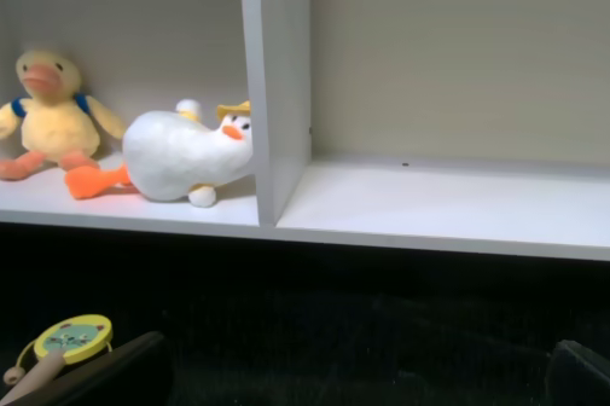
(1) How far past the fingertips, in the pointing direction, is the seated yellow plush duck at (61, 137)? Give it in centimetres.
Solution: approx. 29.6 centimetres
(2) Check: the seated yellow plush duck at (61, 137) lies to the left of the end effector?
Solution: yes
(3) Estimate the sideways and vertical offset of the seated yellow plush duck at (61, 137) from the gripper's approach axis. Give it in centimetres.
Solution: left: 29.7 centimetres, down: 3.5 centimetres
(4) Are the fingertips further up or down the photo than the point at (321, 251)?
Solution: down
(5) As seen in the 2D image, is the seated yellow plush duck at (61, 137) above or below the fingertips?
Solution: above
